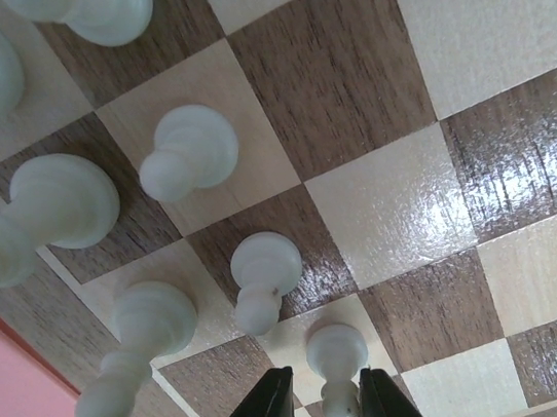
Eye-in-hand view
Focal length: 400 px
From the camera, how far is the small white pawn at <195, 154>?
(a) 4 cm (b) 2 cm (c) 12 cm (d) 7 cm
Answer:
(d) 7 cm
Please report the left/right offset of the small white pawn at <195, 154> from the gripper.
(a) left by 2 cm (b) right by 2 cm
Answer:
(a) left by 2 cm
